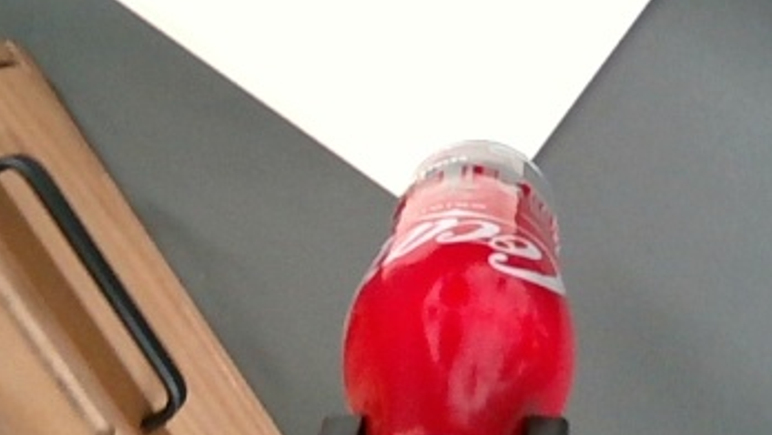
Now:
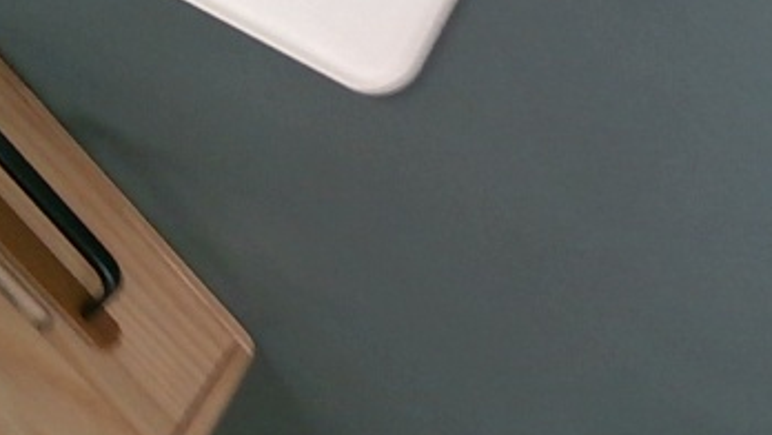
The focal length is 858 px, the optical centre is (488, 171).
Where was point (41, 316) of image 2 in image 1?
[103, 427]
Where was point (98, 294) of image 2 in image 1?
[160, 407]
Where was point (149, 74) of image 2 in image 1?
[230, 176]
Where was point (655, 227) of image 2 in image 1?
[711, 389]
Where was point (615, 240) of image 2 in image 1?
[669, 397]
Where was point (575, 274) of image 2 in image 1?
[624, 425]
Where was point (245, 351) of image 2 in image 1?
out of view
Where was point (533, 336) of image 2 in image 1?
out of view
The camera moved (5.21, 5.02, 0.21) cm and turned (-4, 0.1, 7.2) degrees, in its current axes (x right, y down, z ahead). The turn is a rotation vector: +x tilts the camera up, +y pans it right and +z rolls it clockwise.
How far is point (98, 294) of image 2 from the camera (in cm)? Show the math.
Match in image 1: (160, 407)
Lens distortion: small
Corrected for the turn = (160, 407) rotated by (4, -0.1, -7.2) degrees = (192, 382)
Disparity in x = 192 - 98 = 94 px
Pixels from centre = 192 - 488 = -296 px
Depth = (focal length × move right - pixels from centre × move ahead) / disparity = (858 × 5.21 - (-296) × 0.21) / 94 = (4470.18 - (-62.16)) / 94 = 4532.34 / 94 = 48.2 cm
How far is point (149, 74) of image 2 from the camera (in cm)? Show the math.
Match in image 1: (230, 176)
Lens distortion: small
Corrected for the turn = (230, 176) rotated by (4, -0.1, -7.2) degrees = (227, 149)
Disparity in x = 227 - 149 = 78 px
Pixels from centre = 227 - 488 = -261 px
Depth = (focal length × move right - pixels from centre × move ahead) / disparity = (858 × 5.21 - (-261) × 0.21) / 78 = (4470.18 - (-54.81)) / 78 = 4524.99 / 78 = 58.0 cm
